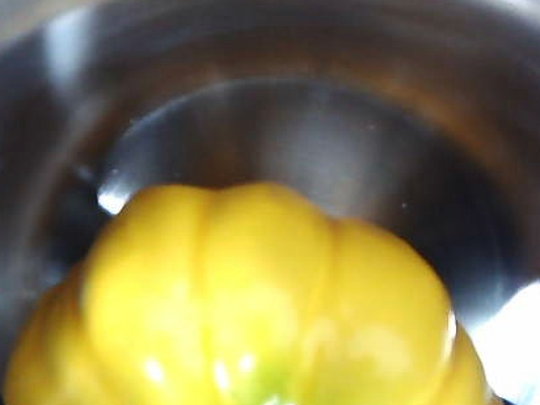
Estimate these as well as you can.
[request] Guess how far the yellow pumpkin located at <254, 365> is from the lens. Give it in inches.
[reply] 2.8
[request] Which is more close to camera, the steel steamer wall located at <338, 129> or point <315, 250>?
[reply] point <315, 250>
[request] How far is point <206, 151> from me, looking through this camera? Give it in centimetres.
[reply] 12.3
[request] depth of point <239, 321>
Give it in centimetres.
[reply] 7.2
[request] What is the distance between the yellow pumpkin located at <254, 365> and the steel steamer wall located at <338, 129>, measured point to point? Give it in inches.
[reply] 2.4
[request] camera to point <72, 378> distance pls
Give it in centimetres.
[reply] 7.2
